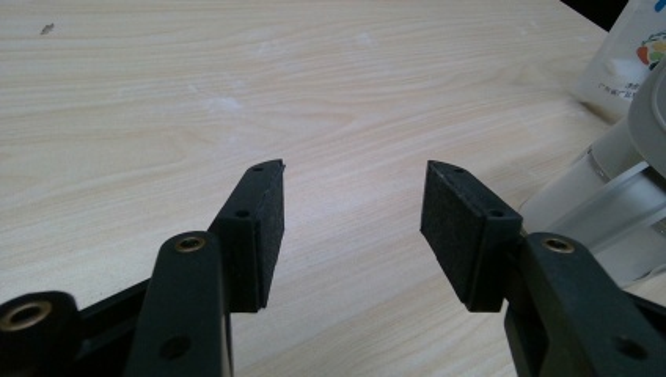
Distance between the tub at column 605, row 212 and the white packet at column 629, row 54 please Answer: ~25.4cm
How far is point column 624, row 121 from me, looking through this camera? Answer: ~16.9cm
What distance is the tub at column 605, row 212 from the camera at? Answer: ~15.1cm
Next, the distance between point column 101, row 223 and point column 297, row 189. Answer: ~10.5cm
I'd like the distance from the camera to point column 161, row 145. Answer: ~20.9cm
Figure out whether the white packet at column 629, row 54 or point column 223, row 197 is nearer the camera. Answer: Point column 223, row 197
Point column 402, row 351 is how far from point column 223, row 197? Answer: ~12.7cm
